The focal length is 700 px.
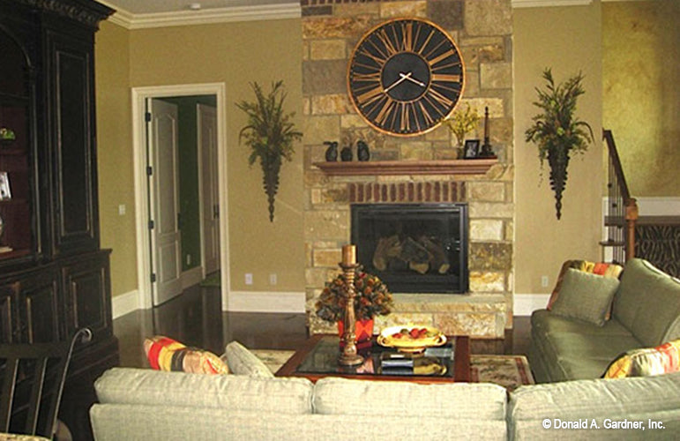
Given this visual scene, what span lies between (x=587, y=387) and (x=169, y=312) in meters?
5.79

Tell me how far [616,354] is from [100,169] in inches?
200

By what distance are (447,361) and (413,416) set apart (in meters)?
1.75

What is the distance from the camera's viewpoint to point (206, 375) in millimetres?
2336

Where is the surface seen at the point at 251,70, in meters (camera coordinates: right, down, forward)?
(-0.90, -1.53, 7.11)

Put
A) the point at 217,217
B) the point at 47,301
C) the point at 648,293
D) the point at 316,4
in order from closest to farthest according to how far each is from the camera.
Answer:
the point at 648,293
the point at 47,301
the point at 316,4
the point at 217,217

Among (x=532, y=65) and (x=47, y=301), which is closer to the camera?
(x=47, y=301)

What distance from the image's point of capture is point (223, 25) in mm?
7141

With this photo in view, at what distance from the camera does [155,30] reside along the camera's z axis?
729cm

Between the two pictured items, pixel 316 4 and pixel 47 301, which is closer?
pixel 47 301

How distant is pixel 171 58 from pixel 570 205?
14.1 feet

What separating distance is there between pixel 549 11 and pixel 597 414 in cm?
540

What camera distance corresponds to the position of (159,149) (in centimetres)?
773

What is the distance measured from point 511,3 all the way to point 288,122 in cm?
240

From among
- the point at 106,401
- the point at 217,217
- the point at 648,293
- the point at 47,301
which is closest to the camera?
the point at 106,401

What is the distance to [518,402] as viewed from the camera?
2100mm

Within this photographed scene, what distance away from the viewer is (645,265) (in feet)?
14.7

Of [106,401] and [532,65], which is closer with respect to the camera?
[106,401]

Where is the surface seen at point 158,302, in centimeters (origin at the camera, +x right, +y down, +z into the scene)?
(-200, 90, 771)

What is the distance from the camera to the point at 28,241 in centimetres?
489

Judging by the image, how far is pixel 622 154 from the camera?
8289 millimetres

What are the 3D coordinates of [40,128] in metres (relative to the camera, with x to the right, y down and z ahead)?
(-2.10, -0.65, 4.91)

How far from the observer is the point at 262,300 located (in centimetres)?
728
